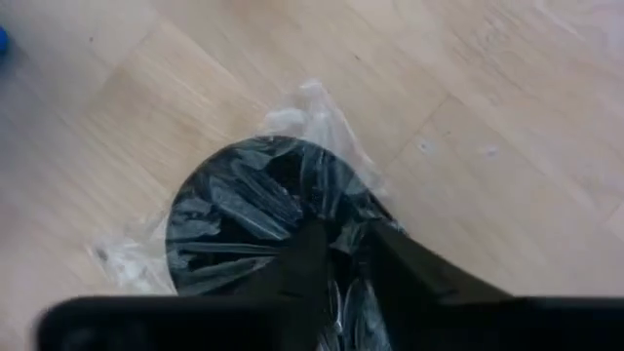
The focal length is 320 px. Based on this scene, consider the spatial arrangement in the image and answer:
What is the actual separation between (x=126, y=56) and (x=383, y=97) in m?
0.086

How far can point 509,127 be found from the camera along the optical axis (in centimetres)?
9.9

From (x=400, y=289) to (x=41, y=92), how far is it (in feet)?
0.419

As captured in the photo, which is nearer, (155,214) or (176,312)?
(176,312)

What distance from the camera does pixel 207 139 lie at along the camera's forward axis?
0.338 feet

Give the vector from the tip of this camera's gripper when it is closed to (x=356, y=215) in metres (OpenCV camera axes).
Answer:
(0.003, -0.006, -0.013)

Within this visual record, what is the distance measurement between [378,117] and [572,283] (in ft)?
0.268

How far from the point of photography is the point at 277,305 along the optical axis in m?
0.034

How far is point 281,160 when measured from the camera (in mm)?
97

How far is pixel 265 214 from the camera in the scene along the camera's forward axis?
0.318 feet

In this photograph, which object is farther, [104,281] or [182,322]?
[104,281]

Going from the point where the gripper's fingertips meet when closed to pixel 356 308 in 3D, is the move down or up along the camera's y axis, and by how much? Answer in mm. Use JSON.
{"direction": "down", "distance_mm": 22}

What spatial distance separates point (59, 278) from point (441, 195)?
130mm

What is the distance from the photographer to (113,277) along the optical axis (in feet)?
0.339

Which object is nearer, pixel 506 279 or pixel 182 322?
pixel 182 322

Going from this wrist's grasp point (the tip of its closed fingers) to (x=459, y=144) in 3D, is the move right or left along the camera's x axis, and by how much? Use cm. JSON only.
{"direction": "right", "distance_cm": 3.6}

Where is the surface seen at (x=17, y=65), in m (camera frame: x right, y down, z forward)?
(-0.099, -0.037, 0.104)

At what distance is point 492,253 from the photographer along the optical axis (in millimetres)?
101

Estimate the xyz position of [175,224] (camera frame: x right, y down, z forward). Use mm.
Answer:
(-43, 15, 98)

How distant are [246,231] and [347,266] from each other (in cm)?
3.3

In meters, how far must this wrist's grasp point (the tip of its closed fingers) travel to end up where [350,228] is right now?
0.013

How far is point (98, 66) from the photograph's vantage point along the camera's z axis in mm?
103

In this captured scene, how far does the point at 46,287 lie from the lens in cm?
10.6

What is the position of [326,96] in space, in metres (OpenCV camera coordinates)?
(0.004, -0.026, 0.101)

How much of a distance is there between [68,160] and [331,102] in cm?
9.0
